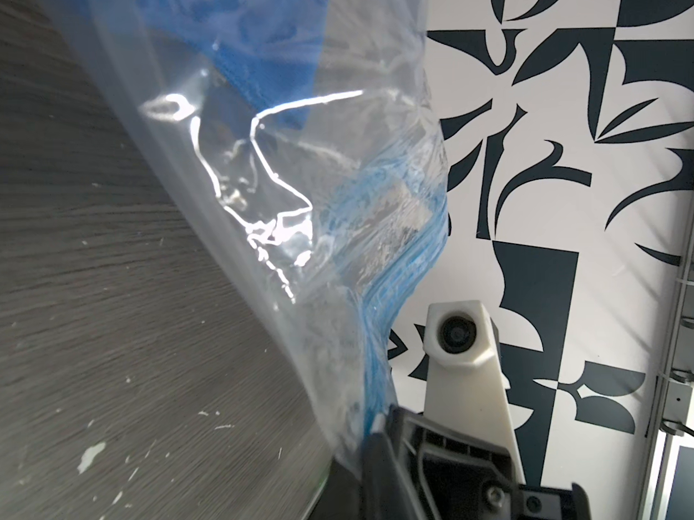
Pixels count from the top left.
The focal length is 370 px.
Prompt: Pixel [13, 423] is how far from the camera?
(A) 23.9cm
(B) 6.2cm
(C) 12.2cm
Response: (C)

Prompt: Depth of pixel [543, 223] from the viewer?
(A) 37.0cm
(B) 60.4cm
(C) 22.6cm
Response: (B)

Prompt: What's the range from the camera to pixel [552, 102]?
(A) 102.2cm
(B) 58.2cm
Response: (B)

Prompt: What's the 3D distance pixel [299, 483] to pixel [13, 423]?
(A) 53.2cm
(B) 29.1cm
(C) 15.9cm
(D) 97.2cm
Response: (B)

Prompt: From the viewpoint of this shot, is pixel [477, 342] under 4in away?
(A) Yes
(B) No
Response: (B)

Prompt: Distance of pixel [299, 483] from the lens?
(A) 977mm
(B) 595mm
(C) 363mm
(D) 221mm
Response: (C)

